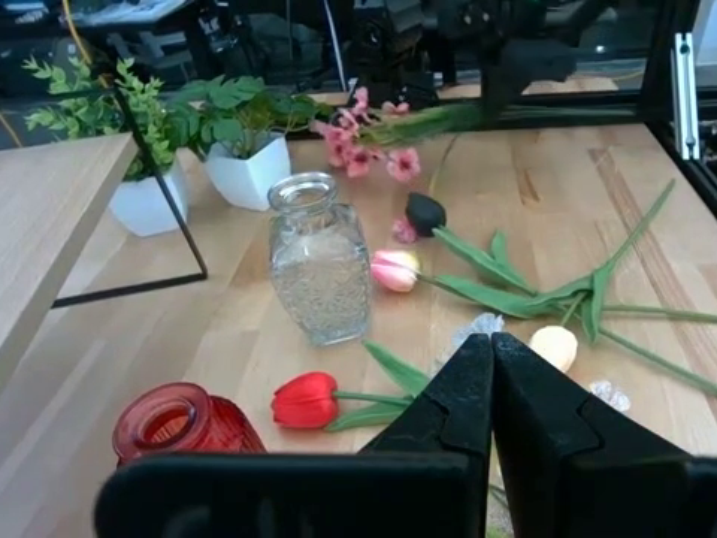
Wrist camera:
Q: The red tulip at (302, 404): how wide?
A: 4.3 centimetres.
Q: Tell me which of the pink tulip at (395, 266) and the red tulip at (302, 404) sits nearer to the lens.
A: The red tulip.
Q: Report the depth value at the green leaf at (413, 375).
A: 32.8 centimetres.
